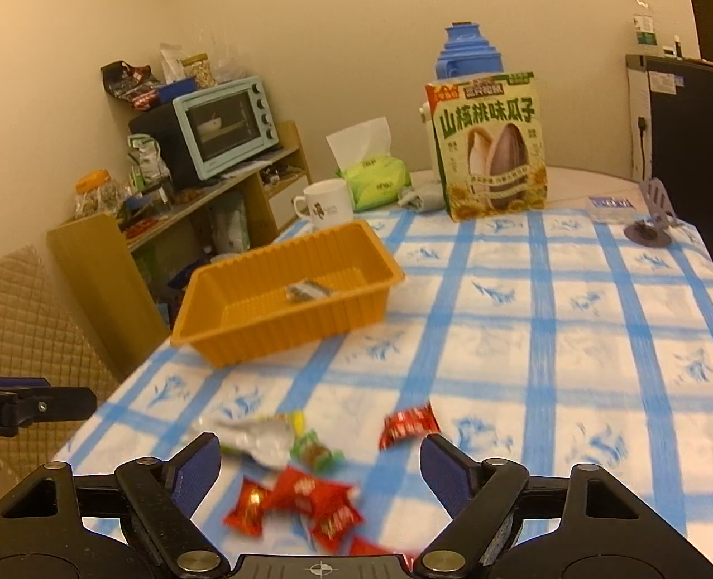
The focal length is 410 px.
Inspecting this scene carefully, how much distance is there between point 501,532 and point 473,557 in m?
0.013

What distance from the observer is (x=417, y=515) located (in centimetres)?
27.5

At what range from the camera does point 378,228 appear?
2.504ft

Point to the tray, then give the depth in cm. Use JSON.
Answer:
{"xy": [266, 340], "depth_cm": 47.1}

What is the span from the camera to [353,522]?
26.4 cm

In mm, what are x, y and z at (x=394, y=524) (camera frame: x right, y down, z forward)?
(31, 171, 272)

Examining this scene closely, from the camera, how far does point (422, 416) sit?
1.122 feet

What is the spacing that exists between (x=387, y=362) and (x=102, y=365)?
3.072 ft

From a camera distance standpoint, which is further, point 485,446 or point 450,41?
point 450,41

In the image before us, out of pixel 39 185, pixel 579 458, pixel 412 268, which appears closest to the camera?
pixel 579 458

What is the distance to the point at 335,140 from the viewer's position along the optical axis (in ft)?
2.695

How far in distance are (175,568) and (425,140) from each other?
4.887ft

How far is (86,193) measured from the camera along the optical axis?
3.402 feet

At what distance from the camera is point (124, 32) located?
1.209 metres

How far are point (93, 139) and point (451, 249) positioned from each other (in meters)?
1.237

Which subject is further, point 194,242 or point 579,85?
point 194,242

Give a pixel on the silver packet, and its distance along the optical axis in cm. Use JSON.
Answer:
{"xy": [255, 438], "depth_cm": 35.3}

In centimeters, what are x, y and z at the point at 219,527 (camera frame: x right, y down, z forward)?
(-11.1, 19.4, 28.9)

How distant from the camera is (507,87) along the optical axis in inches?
23.53
